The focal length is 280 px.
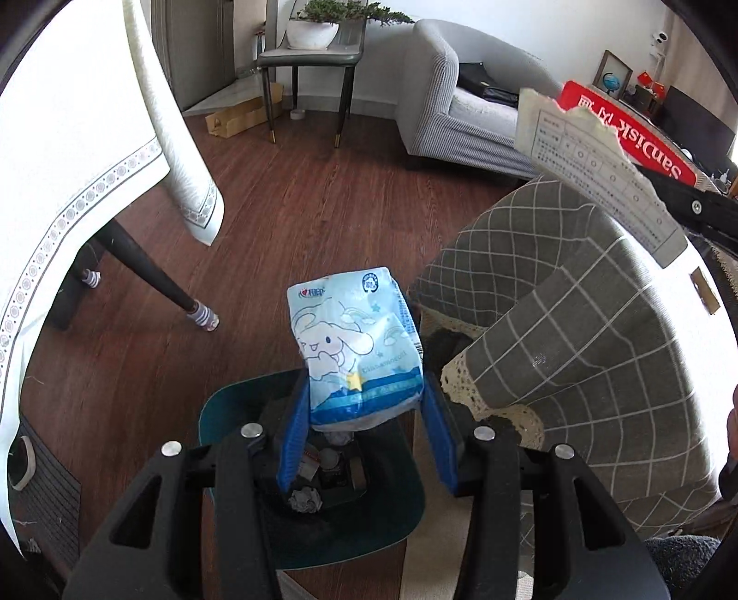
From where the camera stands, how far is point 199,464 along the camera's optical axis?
6.2 cm

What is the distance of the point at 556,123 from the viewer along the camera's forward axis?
61 mm

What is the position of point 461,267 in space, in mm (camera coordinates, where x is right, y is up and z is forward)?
(152, 61, 434)

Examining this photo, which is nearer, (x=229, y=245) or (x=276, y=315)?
(x=276, y=315)

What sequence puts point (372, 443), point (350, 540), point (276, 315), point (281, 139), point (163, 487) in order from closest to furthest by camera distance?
point (163, 487), point (350, 540), point (372, 443), point (276, 315), point (281, 139)

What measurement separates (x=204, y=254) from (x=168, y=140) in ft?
1.816

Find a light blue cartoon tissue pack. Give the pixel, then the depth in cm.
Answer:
[355, 356], 11.8 cm

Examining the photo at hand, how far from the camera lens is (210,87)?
148.6cm

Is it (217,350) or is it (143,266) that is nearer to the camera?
(143,266)

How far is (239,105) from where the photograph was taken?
44.25 inches

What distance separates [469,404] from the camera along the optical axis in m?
0.244

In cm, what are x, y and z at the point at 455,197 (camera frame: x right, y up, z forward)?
(34.1, 41.2, 99.2)

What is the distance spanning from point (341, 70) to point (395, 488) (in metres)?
1.700

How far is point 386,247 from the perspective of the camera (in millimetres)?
808

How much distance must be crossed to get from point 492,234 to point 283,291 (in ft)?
1.678

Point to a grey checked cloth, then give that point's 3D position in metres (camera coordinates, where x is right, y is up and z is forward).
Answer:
[600, 346], at (0.159, -0.028, 0.143)

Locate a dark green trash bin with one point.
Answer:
[323,522]

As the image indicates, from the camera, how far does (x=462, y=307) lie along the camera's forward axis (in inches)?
18.19

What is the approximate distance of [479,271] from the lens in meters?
0.400

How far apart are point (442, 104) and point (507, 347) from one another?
2.885 ft
